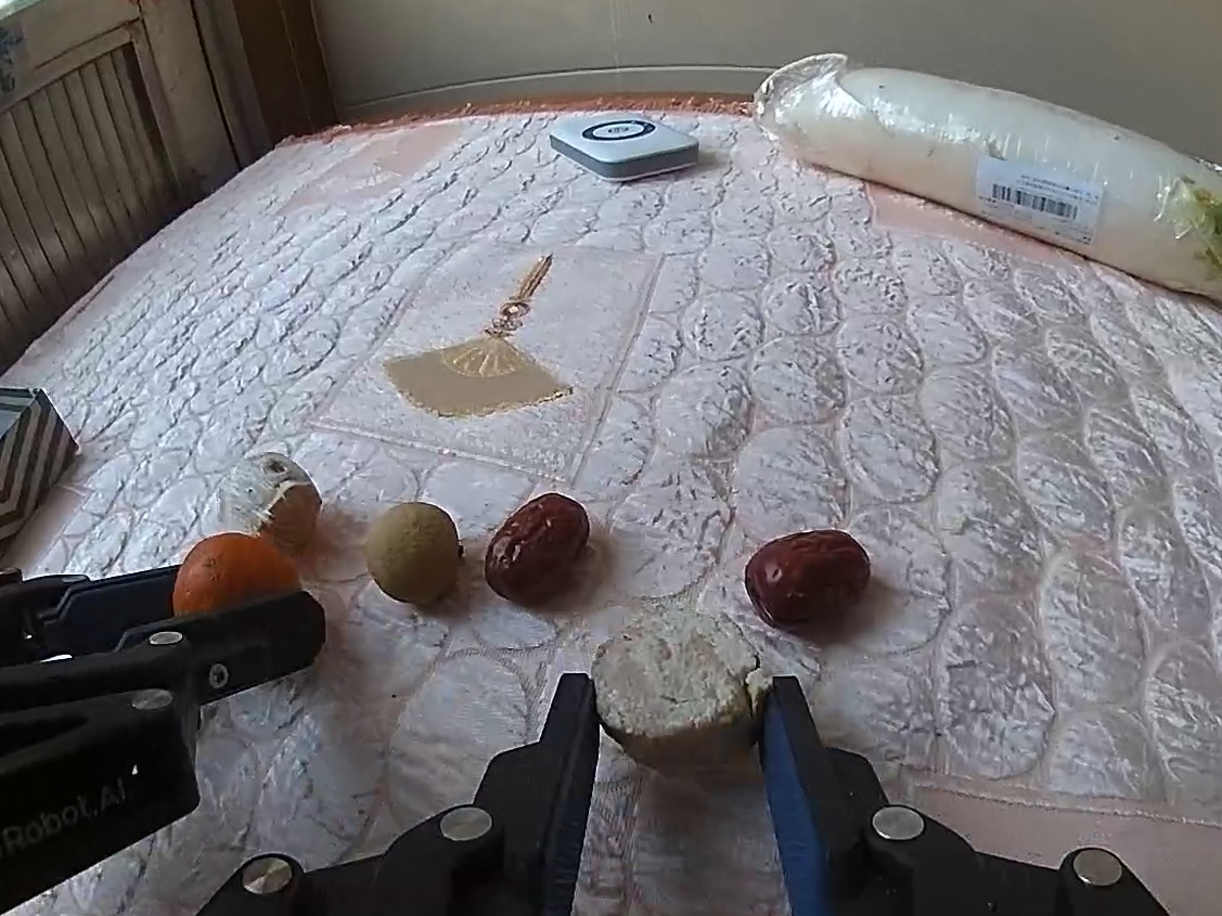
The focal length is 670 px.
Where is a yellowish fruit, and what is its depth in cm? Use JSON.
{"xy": [410, 543], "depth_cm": 14.8}
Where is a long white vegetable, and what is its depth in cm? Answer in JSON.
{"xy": [1049, 171], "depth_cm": 23.0}
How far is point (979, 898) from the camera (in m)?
0.062
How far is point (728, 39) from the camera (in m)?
0.525
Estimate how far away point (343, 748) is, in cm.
13.4
